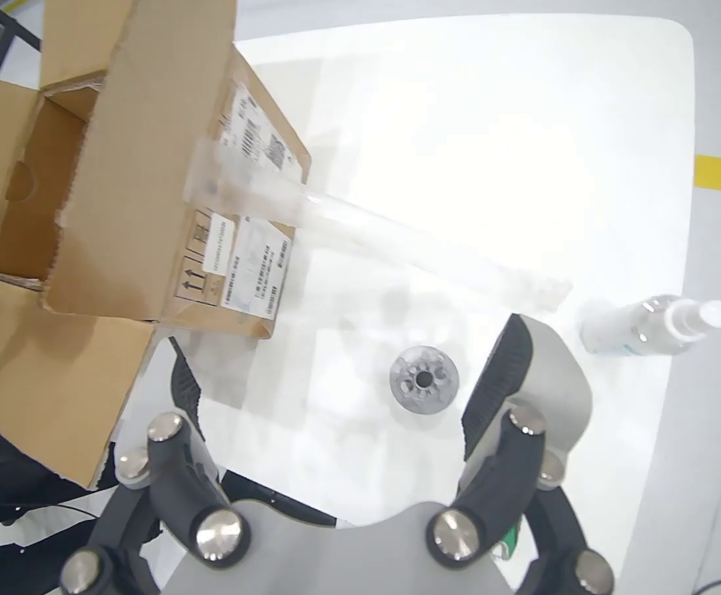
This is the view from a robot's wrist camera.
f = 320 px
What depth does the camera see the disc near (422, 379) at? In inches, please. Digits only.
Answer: 10.8
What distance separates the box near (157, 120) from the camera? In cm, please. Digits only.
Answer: 17.9
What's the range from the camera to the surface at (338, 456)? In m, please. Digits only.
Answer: 0.336
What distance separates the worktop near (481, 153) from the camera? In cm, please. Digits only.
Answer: 34.5
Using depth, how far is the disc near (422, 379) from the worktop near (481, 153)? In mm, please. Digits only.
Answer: 253
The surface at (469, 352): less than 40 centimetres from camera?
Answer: Yes.
